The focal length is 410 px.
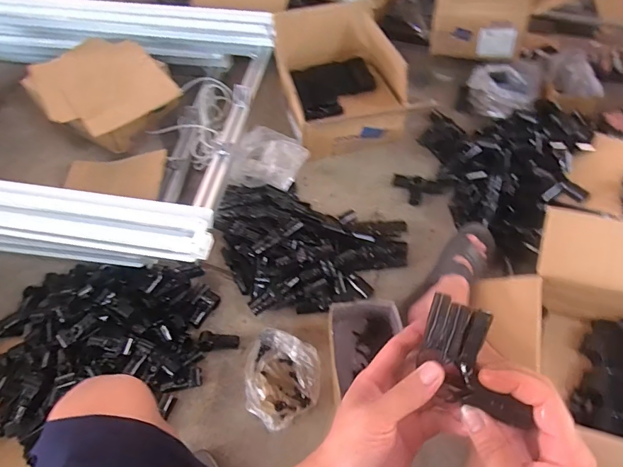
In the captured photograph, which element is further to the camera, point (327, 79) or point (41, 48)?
point (41, 48)

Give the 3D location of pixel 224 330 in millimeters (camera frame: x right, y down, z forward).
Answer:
(-189, 212, 900)

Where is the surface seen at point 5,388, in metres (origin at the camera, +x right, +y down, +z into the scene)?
(-0.603, 0.306, 0.815)

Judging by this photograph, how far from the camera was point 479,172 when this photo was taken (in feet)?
3.46

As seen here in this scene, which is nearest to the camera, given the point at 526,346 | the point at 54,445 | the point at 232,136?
the point at 54,445

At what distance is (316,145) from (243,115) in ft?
0.69

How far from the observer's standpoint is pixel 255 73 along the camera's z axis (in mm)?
1193

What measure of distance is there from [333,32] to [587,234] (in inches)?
35.56

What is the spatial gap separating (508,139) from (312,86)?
0.55 metres

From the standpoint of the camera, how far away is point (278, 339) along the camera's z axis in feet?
2.75

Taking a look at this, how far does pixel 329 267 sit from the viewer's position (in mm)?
918

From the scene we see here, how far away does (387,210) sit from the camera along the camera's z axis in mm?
1077

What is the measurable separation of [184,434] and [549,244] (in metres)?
0.80

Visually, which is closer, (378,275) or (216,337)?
(216,337)

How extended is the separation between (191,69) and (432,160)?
846 mm

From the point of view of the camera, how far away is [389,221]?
1048 millimetres

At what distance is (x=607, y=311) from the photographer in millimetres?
833

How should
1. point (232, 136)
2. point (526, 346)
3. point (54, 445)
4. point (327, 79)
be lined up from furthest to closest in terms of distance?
point (327, 79)
point (232, 136)
point (526, 346)
point (54, 445)

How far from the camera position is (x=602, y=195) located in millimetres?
945

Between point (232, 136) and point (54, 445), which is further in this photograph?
point (232, 136)

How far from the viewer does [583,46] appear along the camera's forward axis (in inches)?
58.46

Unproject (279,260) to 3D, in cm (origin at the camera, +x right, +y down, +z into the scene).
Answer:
(-7.0, 6.1, 92.6)

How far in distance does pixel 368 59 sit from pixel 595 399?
1080 millimetres
